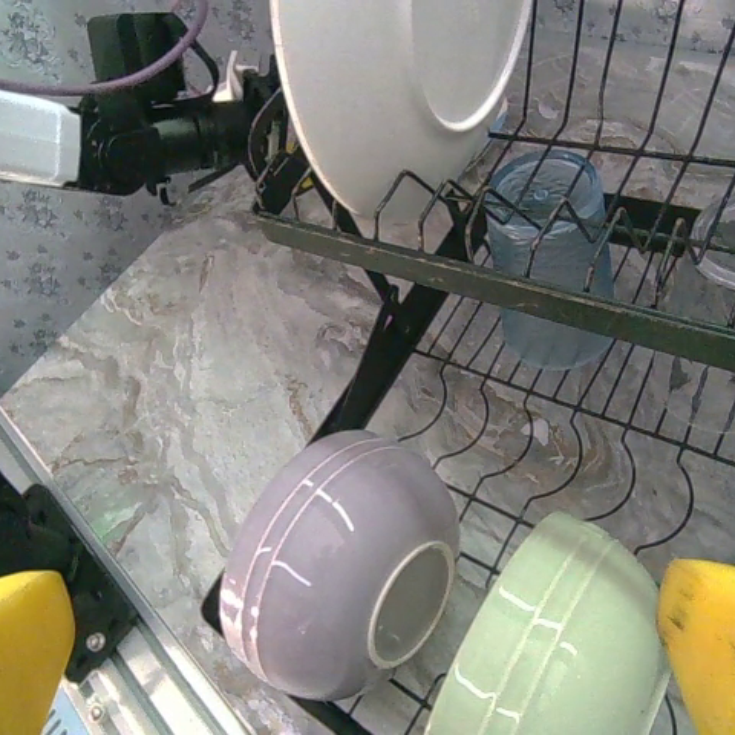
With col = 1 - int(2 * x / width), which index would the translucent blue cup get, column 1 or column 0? column 0
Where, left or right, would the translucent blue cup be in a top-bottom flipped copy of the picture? right
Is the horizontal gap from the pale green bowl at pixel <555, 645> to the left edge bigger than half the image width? yes
